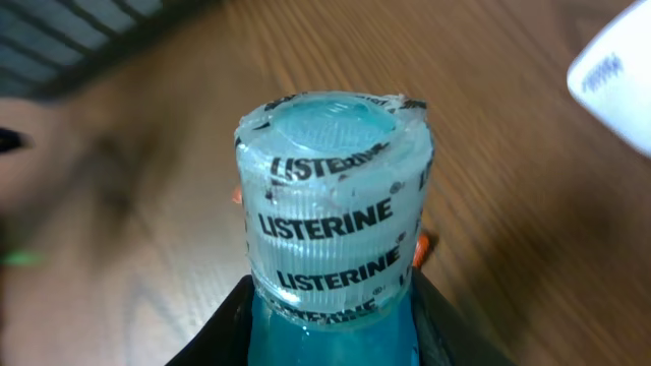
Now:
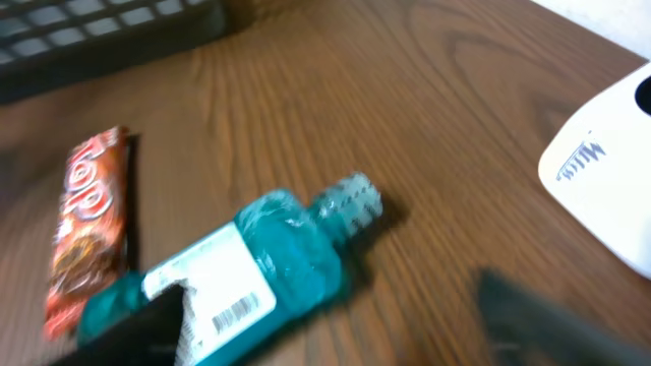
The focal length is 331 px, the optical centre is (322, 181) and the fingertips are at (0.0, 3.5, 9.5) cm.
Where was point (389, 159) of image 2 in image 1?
[437, 88]
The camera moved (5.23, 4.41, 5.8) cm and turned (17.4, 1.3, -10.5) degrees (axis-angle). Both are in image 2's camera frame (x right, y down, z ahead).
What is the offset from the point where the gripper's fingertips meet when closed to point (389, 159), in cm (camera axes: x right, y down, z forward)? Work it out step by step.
Match in image 1: (437, 88)
Lens distortion: small
Corrected for the turn = (437, 88) rotated by (-17.4, -1.3, 10.5) degrees = (431, 211)
Shift in y = 211 − 159 = 52 px
Pixels from centre = 211 − 181 = 30 px
Depth = (focal length × move down − pixels from centre × move ahead) / shift = (331 × 4.41 − 30 × 5.8) / 52 = (1459.71 − 174) / 52 = 1285.71 / 52 = 24.7 cm
Right of the camera = (x − centre x) × depth / focal length = (389 − 322) × 24.7 / 331 = 5.0 cm
Down from the camera = (y − centre y) × depth / focal length = (159 − 181) × 24.7 / 331 = -1.6 cm
From the fingertips = (right, down, depth) − fingertips = (5.0, -1.6, 24.7) − (0.0, 3.5, 9.5) = (5.0, -5.1, 15.2) cm
Between the fingers? no
